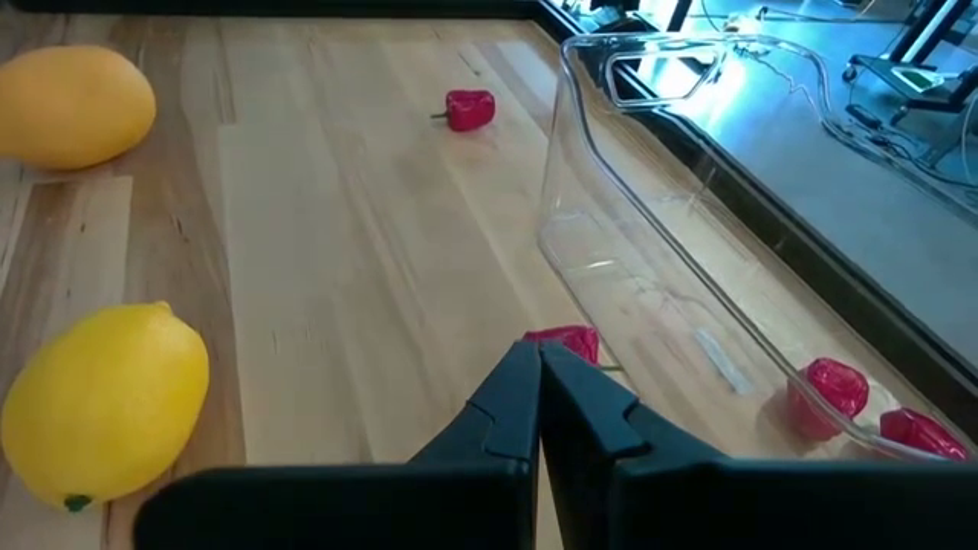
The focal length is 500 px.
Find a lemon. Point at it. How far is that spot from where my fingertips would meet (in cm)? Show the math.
Where the fingertips would meet: pixel (548, 361), depth ≈ 10.9 cm
Lemon: pixel (103, 404), depth ≈ 14.6 cm
Ahead = object depth − fingertip depth = 14.6 − 10.9 = 3.7 cm
Right of the fingertips ≈ -12.9 cm
Down from the fingertips ≈ 1.9 cm
Total distance = √(ahead² + right² + down²) = √(3.7² + (-12.9)² + 1.9²) = 13.6 cm
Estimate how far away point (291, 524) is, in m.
0.036
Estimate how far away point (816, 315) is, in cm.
29.0
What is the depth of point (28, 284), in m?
0.218
